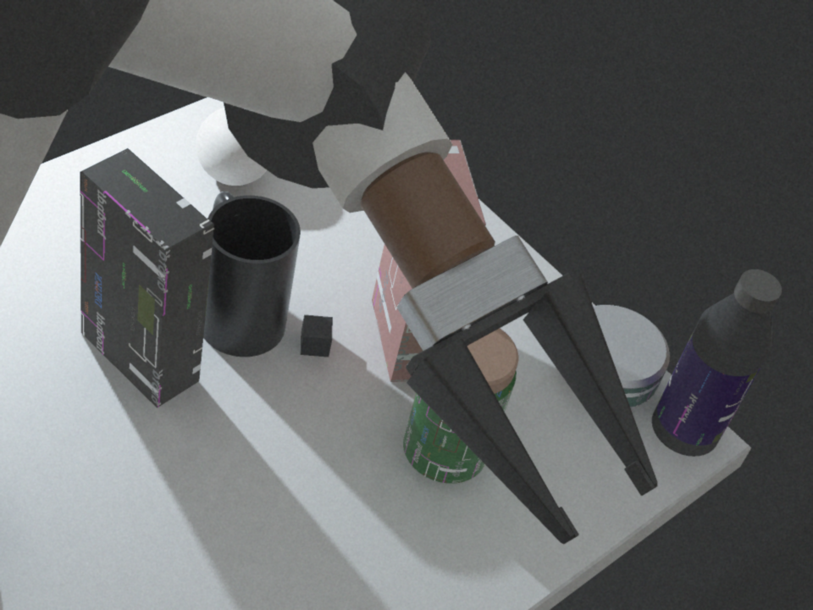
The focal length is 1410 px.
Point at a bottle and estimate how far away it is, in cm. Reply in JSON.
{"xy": [717, 367], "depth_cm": 102.2}
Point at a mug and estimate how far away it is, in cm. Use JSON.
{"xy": [247, 285], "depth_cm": 102.7}
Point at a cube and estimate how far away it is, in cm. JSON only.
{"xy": [316, 335], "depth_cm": 108.7}
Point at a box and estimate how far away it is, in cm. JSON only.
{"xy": [143, 274], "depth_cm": 95.7}
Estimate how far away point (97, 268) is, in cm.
100.3
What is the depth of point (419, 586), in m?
0.982
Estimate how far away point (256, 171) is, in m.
1.180
